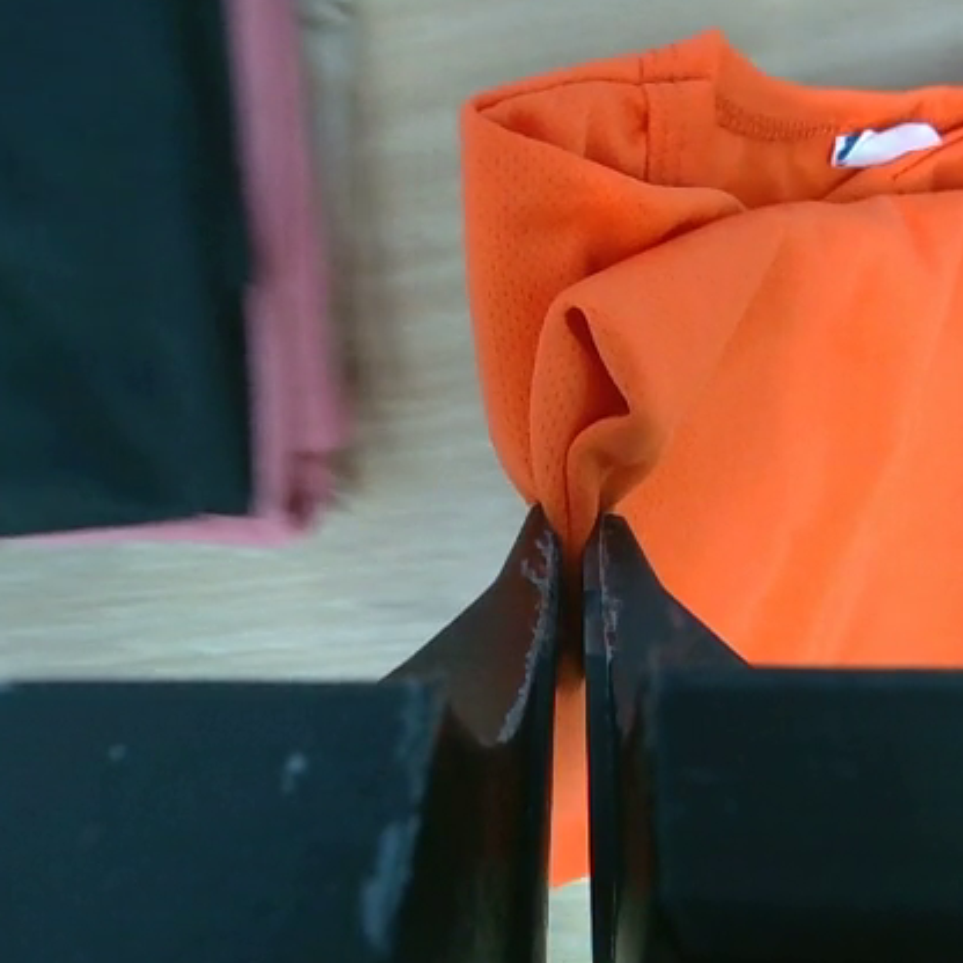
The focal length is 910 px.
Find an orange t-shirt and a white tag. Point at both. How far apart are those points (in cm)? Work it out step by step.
Orange t-shirt: pixel (848, 387), depth ≈ 23.1 cm
White tag: pixel (864, 149), depth ≈ 24.7 cm
Offset across the image ≈ 6.6 cm
Depth offset = 24.7 - 23.1 = 1.6 cm
Straight-line distance = sqrt(offset across the image^2 + depth offset^2) = sqrt(6.6^2 + 1.6^2) = 6.8 cm
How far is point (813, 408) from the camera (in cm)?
22.7
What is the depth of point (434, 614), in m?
0.332
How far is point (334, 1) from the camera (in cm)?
30.9
